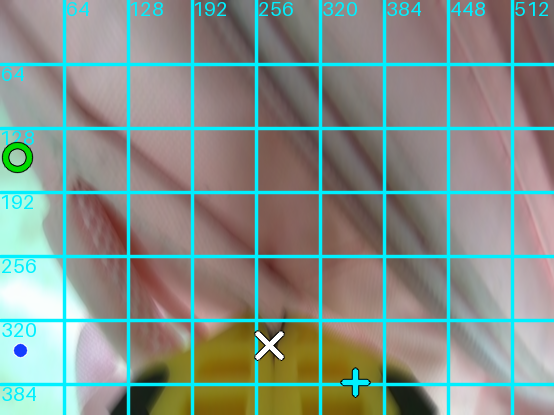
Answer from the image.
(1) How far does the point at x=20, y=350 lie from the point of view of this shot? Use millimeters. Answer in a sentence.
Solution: It's roughly 162 millimeters from the lens.
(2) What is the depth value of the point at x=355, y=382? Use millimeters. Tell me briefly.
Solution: Close to 61 millimeters.
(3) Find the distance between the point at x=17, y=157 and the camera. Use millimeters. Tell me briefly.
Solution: About 150 millimeters.
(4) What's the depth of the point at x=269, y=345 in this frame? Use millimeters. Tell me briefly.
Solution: Roughly 75 millimeters from the viewpoint.
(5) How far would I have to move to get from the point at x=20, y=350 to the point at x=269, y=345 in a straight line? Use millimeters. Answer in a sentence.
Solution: That's roughly 154 millimeters.
